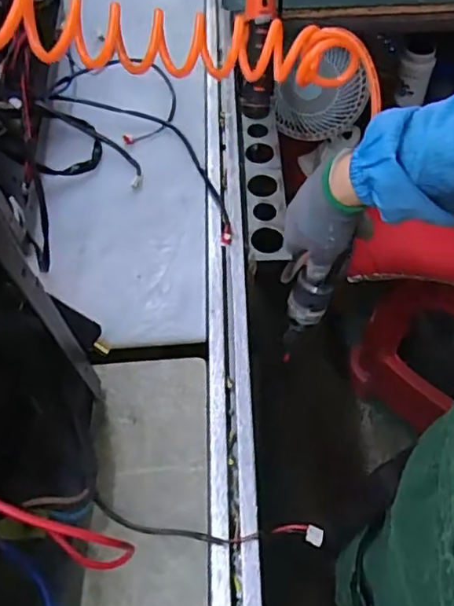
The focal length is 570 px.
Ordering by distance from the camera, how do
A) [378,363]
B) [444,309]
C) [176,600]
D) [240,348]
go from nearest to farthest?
[176,600] < [240,348] < [444,309] < [378,363]

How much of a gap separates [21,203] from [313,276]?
0.357 metres

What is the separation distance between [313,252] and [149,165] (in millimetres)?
287

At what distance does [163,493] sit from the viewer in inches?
20.52

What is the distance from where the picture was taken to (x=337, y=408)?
4.239ft

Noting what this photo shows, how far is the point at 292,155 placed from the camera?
3.824 feet

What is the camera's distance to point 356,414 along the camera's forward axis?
50.73 inches

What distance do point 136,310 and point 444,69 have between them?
906 mm

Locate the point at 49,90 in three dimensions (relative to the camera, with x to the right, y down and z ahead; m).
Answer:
(-0.232, -0.282, 0.750)

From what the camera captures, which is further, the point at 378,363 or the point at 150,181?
the point at 378,363

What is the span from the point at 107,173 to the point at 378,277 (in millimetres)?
444

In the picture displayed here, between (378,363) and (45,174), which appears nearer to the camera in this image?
(45,174)

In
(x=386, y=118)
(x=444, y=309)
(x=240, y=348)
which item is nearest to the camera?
(x=386, y=118)

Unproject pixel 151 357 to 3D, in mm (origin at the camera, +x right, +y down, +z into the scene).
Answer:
(-74, 51, 594)

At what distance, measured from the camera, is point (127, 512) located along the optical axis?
0.517m

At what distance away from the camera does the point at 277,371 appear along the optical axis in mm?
1278

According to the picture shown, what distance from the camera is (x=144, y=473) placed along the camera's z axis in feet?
1.749

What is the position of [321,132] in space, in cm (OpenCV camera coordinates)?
(17.9, -32.3, 103.9)

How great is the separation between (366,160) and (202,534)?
33.2 centimetres

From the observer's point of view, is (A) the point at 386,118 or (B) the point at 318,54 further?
(B) the point at 318,54

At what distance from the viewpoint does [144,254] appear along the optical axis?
66.3cm

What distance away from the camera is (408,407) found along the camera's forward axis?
116.3 centimetres

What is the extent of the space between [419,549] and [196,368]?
323 mm
